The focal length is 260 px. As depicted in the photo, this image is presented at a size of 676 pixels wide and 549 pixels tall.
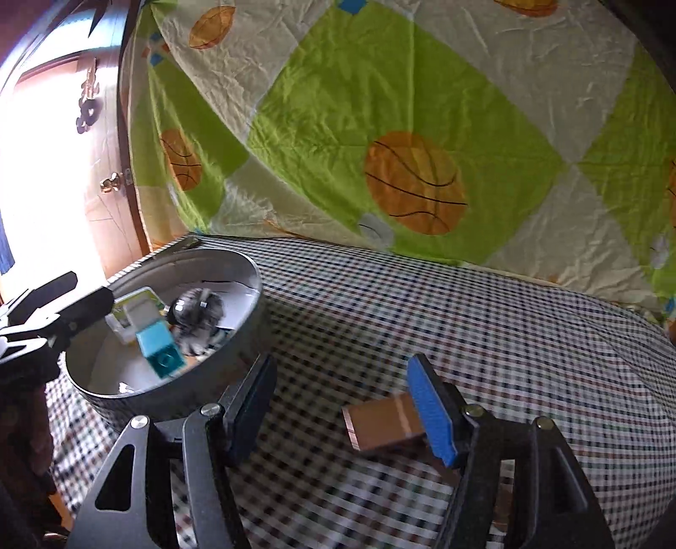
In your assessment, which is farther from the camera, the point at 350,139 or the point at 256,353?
the point at 350,139

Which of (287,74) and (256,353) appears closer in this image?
(256,353)

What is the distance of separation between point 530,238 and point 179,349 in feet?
1.54

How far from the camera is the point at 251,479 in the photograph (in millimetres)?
146

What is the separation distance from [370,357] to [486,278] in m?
0.25

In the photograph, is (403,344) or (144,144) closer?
(403,344)

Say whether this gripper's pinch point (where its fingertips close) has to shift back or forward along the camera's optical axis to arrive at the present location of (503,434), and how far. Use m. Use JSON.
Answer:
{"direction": "back", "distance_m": 0.071}

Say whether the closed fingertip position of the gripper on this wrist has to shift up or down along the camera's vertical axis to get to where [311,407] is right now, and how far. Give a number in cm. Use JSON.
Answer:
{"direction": "down", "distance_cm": 6.3}

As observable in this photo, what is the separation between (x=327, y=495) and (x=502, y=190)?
1.323 feet

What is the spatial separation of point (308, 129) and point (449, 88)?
0.731 ft

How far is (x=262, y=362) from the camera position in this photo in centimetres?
10.4

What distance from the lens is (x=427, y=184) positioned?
338 mm

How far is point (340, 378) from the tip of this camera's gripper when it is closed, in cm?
11.2

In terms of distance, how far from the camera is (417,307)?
320 mm

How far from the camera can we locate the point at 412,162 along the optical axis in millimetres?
328

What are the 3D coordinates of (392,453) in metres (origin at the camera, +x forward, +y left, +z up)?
(0.166, -0.039, -0.123)

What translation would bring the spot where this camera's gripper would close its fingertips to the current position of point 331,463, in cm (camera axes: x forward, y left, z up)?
(3.2, 0.8, -9.1)

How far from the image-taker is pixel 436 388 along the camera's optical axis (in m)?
0.09

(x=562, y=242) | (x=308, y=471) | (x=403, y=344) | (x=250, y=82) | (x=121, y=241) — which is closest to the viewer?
(x=308, y=471)

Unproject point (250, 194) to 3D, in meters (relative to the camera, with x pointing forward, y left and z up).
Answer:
(0.476, 0.182, 0.196)

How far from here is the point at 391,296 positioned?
341mm

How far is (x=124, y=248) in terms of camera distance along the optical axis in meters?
0.72

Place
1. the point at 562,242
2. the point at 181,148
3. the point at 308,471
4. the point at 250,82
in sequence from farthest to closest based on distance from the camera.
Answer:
the point at 181,148 > the point at 250,82 > the point at 562,242 > the point at 308,471

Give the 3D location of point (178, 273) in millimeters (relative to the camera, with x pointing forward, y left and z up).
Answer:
(348, 252, 27)

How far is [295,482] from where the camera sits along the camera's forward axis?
147 mm

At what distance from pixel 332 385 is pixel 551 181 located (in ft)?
1.28

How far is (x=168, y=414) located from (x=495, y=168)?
45.5cm
